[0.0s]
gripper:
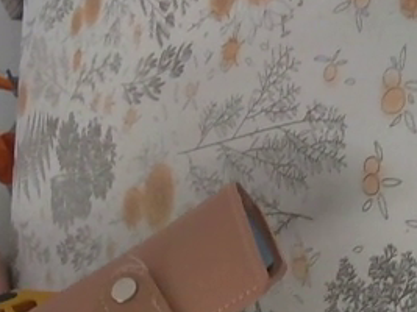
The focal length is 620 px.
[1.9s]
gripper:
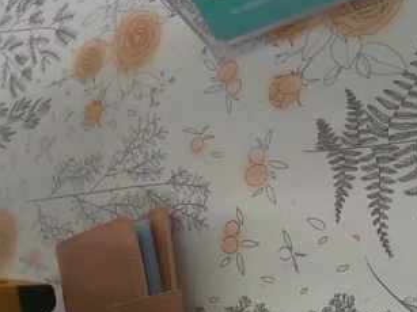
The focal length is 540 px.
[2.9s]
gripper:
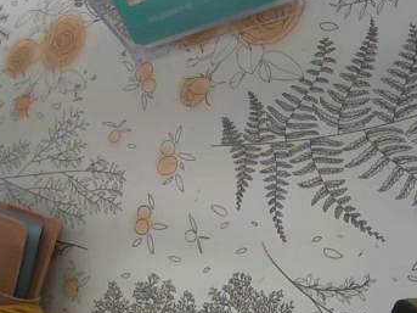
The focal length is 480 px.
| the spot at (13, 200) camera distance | 31.8 cm |
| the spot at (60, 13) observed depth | 33.1 cm |
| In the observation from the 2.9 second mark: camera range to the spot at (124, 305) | 26.3 cm |
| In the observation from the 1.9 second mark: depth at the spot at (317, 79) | 25.4 cm |
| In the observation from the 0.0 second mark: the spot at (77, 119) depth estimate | 57.0 cm |
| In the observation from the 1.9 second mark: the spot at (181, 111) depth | 30.4 cm |
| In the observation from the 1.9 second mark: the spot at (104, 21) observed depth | 35.9 cm |
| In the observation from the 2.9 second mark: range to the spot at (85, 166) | 29.5 cm |
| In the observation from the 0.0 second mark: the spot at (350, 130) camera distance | 26.9 cm |
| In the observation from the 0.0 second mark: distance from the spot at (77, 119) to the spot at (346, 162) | 34.9 cm |
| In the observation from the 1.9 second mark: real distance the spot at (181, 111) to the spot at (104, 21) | 10.0 cm |
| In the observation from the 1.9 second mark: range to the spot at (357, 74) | 24.2 cm |
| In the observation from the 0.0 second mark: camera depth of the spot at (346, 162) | 27.1 cm |
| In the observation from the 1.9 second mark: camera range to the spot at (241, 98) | 28.0 cm |
